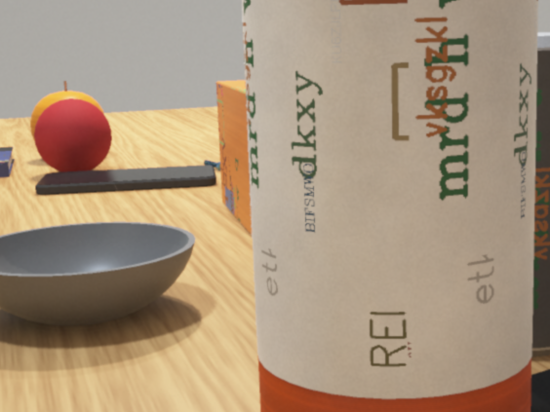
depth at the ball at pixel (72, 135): 829 millimeters
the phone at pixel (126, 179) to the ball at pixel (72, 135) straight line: 86 millimeters
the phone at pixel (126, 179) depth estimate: 774 millimeters
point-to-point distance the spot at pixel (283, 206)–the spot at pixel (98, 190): 550 millimeters
